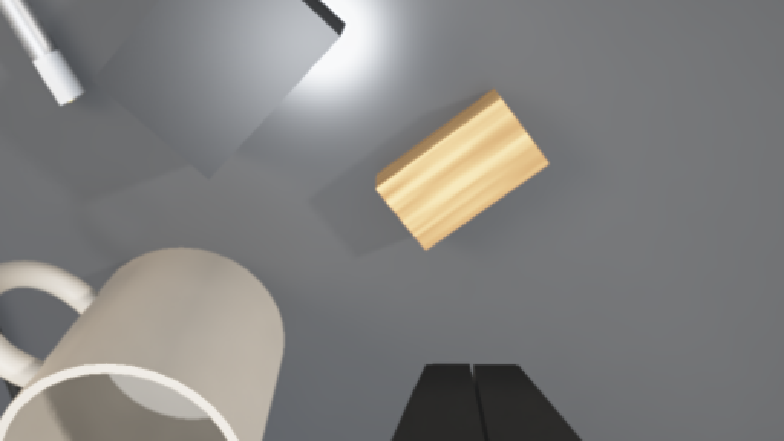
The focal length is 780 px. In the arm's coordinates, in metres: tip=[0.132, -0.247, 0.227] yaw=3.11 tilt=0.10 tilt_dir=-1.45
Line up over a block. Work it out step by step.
Block: at (460, 170)
Where the gripper would land: (421, 112)
Gap right in the image ≈ 0.015 m
Gap up in the image ≈ -0.018 m
Image right, in the arm's axes = (cos(yaw), sin(yaw)) = (cos(3.11), sin(3.11)) = (-1.000, 0.032)
Image up, in the arm's axes = (-sin(yaw), cos(yaw)) = (-0.032, -1.000)
Move = gap right · image right + gap up · image up = 0.015 · (-1.000, 0.032) + (-0.018) · (-0.032, -1.000) = (-0.014, 0.018) m
Target = tip + move = (0.132, -0.247) + (-0.014, 0.018) = (0.118, -0.229) m
Distance to move = √((-0.014)² + 0.018²) = 0.023 m
Already lined up (within 0.02 m)? 0.023 ≥ 0.02, so no
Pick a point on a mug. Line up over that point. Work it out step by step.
Mug: at (130, 423)
Where the gripper would land: (421, 112)
Gap right in the image ≈ -0.119 m
Gap up in the image ≈ -0.131 m
Image right, in the arm's axes = (cos(yaw), sin(yaw)) = (cos(3.11), sin(3.11)) = (-1.000, 0.032)
Image up, in the arm's axes = (-sin(yaw), cos(yaw)) = (-0.032, -1.000)
Move = gap right · image right + gap up · image up = -0.119 · (-1.000, 0.032) + (-0.131) · (-0.032, -1.000) = (0.123, 0.127) m
Target = tip + move = (0.132, -0.247) + (0.123, 0.127) = (0.255, -0.120) m
Distance to move = √(0.123² + 0.127²) = 0.177 m
Already lined up (within 0.02 m)? 0.177 ≥ 0.02, so no
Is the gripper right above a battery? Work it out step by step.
Battery: at (40, 46)
Where the gripper would land: (421, 112)
Gap right in the image ≈ -0.142 m
Gap up in the image ≈ 0.026 m
Image right, in the arm's axes = (cos(yaw), sin(yaw)) = (cos(3.11), sin(3.11)) = (-1.000, 0.032)
Image up, in the arm's axes = (-sin(yaw), cos(yaw)) = (-0.032, -1.000)
Move = gap right · image right + gap up · image up = -0.142 · (-1.000, 0.032) + 0.026 · (-0.032, -1.000) = (0.141, -0.031) m
Target = tip + move = (0.132, -0.247) + (0.141, -0.031) = (0.273, -0.278) m
Distance to move = √(0.141² + (-0.031)²) = 0.144 m
Lined up (within 0.02 m)? 0.144 ≥ 0.02, so no
